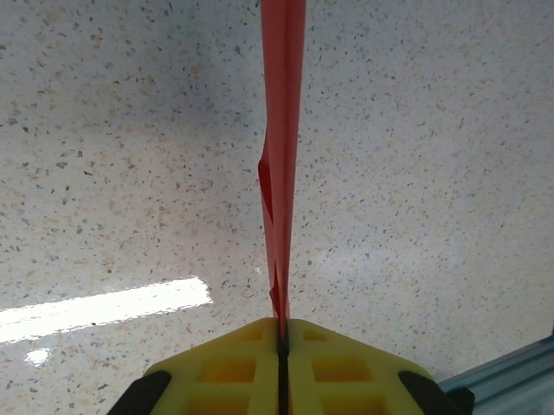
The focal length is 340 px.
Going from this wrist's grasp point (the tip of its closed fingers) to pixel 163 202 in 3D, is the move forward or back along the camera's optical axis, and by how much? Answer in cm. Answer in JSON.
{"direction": "forward", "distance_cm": 9.8}

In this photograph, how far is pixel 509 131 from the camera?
0.989 ft

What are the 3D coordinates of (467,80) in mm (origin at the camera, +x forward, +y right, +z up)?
(267, 150, 104)

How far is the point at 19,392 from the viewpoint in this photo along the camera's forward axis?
18.0 centimetres

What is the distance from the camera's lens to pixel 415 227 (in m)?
0.28

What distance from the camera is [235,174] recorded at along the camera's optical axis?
0.672 ft

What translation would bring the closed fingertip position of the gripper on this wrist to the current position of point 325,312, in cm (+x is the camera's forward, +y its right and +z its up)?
(16.4, 3.4, -4.2)

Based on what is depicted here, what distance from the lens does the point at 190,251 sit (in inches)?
8.01

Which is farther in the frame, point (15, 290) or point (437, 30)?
point (437, 30)

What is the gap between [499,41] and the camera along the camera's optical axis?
0.27 meters

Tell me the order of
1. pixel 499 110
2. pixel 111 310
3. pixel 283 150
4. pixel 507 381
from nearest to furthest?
pixel 283 150 → pixel 111 310 → pixel 499 110 → pixel 507 381

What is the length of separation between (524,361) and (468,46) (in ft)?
1.21

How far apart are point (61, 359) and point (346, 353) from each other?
0.607ft

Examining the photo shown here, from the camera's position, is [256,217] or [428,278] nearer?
[256,217]

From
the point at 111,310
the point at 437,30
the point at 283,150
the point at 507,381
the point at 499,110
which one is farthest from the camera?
the point at 507,381

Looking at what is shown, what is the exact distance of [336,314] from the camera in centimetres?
26.2

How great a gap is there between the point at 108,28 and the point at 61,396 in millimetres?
200

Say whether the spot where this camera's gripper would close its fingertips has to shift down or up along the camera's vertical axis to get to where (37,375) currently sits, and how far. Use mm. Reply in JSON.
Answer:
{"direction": "down", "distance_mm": 55}

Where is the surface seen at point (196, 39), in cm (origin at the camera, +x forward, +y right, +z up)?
(18.0, -4.4, 9.2)

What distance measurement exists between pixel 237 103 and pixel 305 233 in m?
0.10

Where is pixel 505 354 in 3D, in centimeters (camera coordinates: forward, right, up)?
(38.0, 25.7, -16.3)

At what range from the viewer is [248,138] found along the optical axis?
8.02 inches

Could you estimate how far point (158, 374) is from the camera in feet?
0.20

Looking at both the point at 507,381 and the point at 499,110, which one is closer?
the point at 499,110

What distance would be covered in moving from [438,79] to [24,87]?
0.26m

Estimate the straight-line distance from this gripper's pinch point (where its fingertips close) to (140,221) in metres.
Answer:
0.13

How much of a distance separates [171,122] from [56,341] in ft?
0.44
